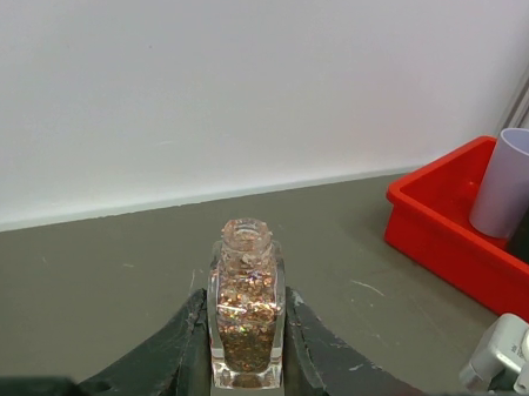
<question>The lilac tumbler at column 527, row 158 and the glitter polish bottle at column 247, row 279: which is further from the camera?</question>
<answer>The lilac tumbler</answer>
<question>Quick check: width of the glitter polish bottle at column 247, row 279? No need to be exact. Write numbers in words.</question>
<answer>Twenty millimetres</answer>
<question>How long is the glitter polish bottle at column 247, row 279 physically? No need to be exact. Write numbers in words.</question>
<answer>Forty-seven millimetres</answer>
